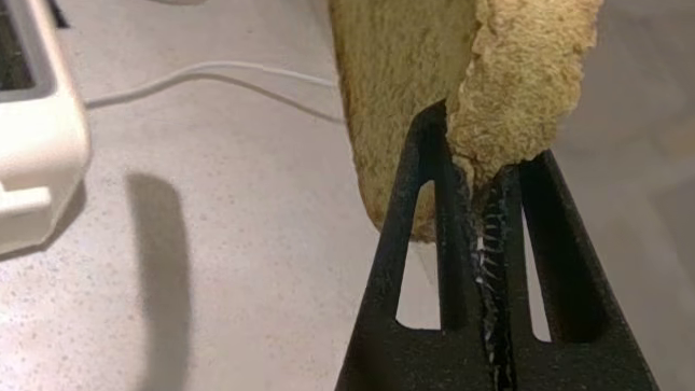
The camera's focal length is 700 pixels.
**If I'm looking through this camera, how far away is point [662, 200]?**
595 mm, roughly.

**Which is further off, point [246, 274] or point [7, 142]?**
Point [246, 274] lies farther out.

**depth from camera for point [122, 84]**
It's about 673 mm away.

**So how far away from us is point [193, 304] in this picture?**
626 mm.

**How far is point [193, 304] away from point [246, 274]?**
Roughly 62 mm.

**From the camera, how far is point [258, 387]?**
625 mm, roughly.

